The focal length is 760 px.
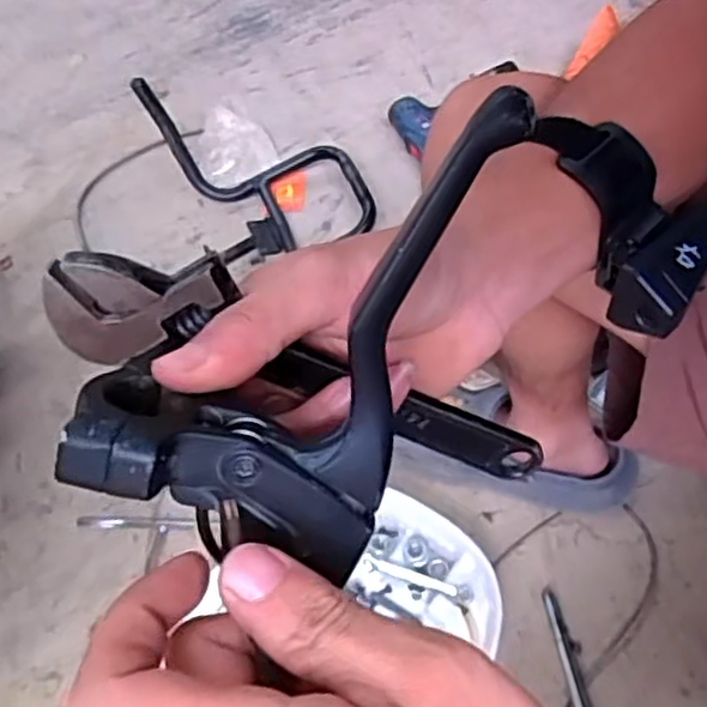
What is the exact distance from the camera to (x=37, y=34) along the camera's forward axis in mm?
1258

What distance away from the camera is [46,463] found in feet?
2.871

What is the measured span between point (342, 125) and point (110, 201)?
310 mm

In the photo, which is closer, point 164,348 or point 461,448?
point 164,348

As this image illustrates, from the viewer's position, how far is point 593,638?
0.664 m

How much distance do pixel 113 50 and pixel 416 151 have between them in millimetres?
533

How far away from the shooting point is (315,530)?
0.739 feet

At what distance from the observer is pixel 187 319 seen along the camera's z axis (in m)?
0.262

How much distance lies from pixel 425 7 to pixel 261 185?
42.0cm

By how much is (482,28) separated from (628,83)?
87.4cm

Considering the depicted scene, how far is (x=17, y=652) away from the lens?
0.782m

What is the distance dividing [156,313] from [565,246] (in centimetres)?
15.8

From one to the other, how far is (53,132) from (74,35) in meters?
0.216

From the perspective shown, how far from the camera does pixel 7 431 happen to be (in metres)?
0.913

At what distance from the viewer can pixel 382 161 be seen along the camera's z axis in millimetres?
991

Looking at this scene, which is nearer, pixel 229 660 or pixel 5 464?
pixel 229 660

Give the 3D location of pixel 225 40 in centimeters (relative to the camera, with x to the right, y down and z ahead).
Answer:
(-18.2, -47.7, 117.2)

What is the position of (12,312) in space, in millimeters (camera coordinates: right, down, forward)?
(-386, -53, 980)

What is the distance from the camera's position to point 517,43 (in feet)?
3.503

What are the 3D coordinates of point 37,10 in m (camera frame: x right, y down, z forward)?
(-0.487, -0.553, 1.290)

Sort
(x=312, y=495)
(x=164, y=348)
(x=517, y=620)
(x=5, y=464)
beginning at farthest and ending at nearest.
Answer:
(x=5, y=464) > (x=517, y=620) > (x=164, y=348) > (x=312, y=495)

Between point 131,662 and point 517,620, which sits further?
point 517,620

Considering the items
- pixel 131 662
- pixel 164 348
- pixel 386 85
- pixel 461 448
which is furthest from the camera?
pixel 386 85
